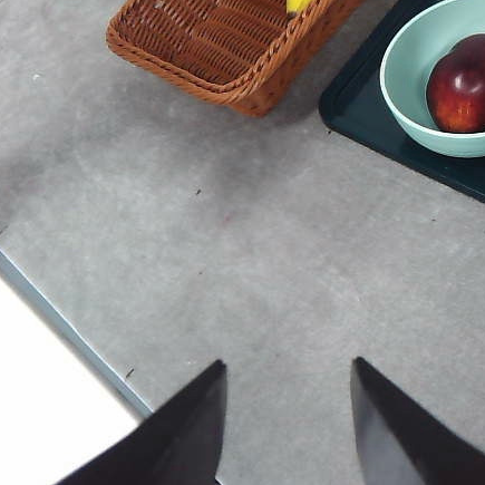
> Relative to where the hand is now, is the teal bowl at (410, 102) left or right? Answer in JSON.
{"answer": "right"}
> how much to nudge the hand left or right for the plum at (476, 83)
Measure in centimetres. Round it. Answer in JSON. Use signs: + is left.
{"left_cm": -12}
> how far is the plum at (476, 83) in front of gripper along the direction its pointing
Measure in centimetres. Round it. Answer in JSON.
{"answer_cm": 23}
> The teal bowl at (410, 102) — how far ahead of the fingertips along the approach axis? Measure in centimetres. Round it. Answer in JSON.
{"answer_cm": 28}
